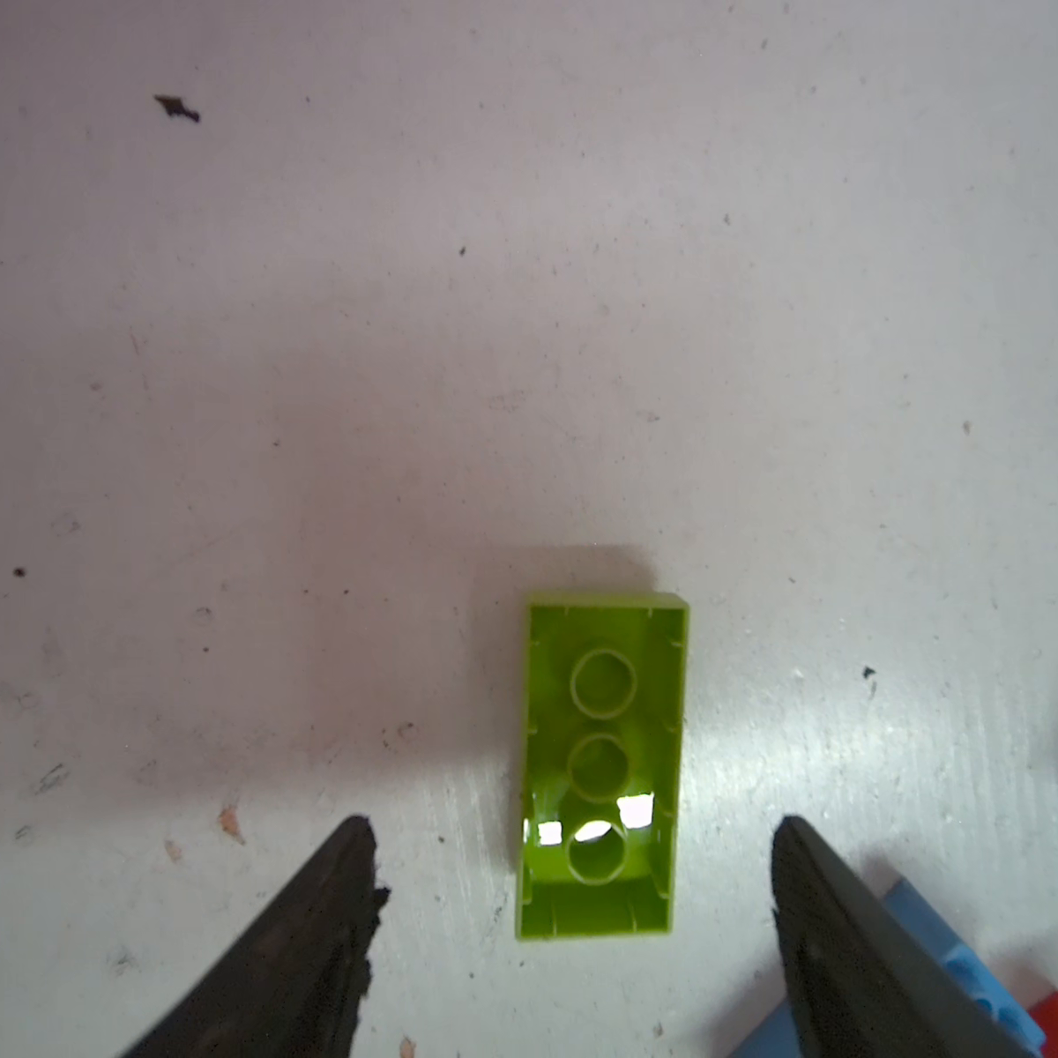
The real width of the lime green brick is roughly 1.2 in.
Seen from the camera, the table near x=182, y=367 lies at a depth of 4.4 in.
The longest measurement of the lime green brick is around 2.6 in.
